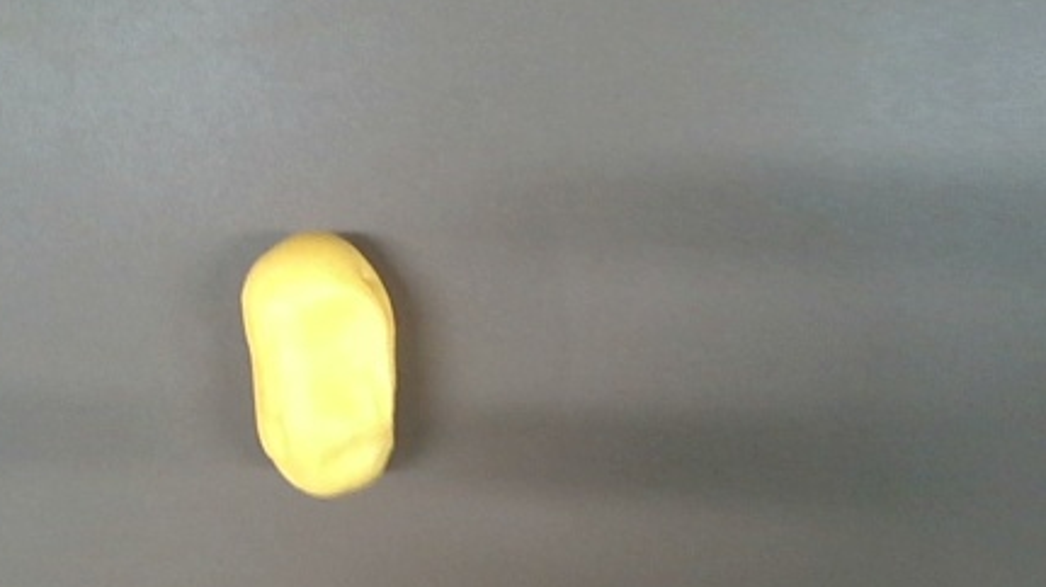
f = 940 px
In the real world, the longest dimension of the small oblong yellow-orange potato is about 90 mm.
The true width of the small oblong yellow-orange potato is 49 mm.
